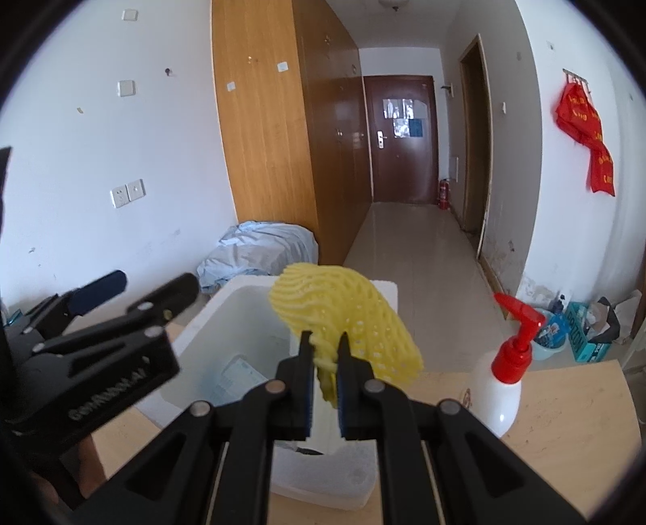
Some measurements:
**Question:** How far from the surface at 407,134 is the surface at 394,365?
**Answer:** I get 145.6 inches.

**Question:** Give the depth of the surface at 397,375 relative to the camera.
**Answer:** I'd say 4.4 inches.

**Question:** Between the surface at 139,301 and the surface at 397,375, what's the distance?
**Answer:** Approximately 5.2 inches.

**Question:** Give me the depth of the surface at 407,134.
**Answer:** Its depth is about 117.3 inches.

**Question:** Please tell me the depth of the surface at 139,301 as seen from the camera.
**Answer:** Depth: 3.7 inches.

